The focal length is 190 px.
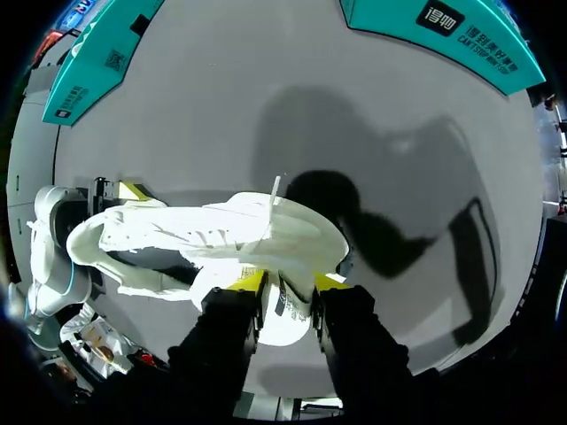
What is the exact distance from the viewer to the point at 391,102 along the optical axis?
0.517ft

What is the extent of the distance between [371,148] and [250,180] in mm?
125

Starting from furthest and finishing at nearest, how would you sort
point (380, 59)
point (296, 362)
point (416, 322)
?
point (296, 362), point (416, 322), point (380, 59)

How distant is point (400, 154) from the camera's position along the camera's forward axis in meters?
0.163

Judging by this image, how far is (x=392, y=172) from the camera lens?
0.166m

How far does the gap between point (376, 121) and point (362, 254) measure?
0.137 meters

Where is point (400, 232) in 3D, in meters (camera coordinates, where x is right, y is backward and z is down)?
(0.119, -0.170, 0.030)

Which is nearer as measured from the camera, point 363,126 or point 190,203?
point 363,126

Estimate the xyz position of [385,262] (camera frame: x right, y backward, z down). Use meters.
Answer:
(0.105, -0.174, 0.063)

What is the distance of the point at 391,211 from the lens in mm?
169

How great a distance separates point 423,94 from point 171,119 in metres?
0.310

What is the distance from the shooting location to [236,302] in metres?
0.078

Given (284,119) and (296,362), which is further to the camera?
(296,362)

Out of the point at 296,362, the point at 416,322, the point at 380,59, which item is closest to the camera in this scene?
the point at 380,59

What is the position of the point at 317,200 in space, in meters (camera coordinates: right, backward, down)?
(0.028, -0.177, -0.003)

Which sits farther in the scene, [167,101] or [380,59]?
[167,101]

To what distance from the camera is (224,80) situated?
17.5cm

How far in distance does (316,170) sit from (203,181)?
0.120 metres

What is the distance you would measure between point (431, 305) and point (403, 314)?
0.158ft

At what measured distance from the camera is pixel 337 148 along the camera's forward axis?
17.0 centimetres

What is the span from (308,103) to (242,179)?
0.336ft

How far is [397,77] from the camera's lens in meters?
0.152

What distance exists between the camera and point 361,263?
0.178 m
